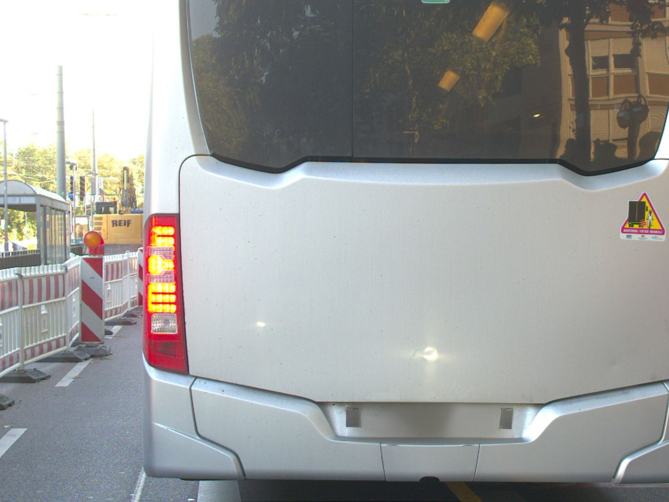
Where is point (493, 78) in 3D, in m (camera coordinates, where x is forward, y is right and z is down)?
(6.06, 0.67, -0.73)

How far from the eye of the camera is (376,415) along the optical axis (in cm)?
607

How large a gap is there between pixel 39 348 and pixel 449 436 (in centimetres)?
913

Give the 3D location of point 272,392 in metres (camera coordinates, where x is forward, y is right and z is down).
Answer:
(6.08, -0.26, 0.60)

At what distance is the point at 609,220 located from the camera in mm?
6057

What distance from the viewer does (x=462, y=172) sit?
6.06 metres

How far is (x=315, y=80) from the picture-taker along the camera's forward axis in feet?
19.8

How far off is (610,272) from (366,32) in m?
1.45

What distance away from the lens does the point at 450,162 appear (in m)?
6.05

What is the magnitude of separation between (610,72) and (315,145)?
1297 millimetres

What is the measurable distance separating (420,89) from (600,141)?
0.79 metres

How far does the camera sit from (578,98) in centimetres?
602

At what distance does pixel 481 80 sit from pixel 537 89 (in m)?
0.25

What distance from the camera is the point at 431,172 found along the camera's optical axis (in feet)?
20.0

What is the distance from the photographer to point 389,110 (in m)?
6.12

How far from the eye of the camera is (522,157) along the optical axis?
606cm

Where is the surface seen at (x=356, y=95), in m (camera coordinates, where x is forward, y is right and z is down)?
(6.03, 0.09, -0.65)

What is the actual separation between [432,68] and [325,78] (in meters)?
0.45
